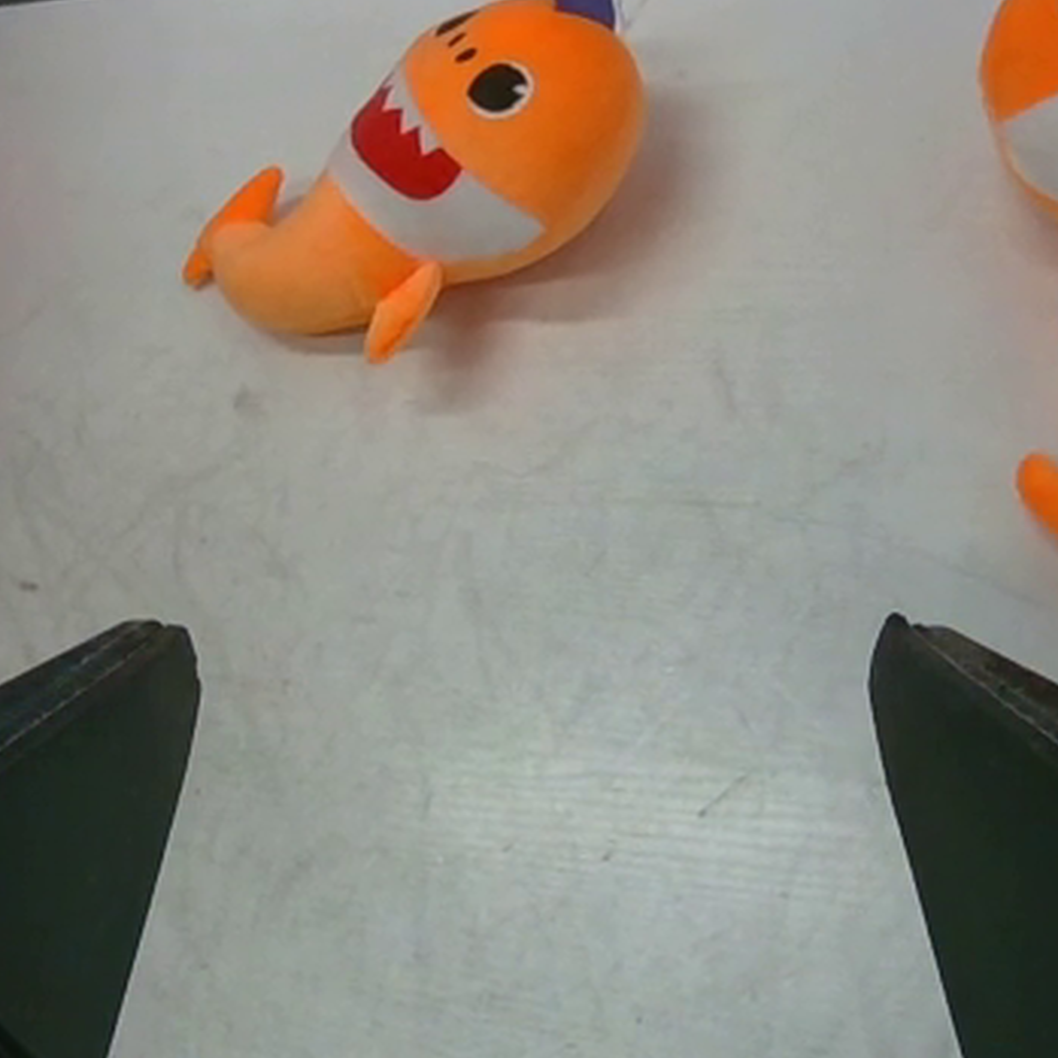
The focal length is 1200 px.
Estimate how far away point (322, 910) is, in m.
0.436
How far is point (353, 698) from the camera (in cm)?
46.6
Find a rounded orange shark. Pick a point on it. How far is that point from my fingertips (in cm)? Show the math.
Where the fingertips would meet: pixel (509, 631), depth ≈ 14.9 cm
Rounded orange shark: pixel (489, 150), depth ≈ 43.5 cm
Forward = object depth − fingertip depth = 43.5 − 14.9 = 28.6 cm
Right of the fingertips ≈ -1.3 cm
Down from the fingertips ≈ -13.9 cm
Distance = √(forward² + right² + down²) = √(28.6² + (-1.3)² + (-13.9)²) = 31.8 cm
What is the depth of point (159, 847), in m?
0.139
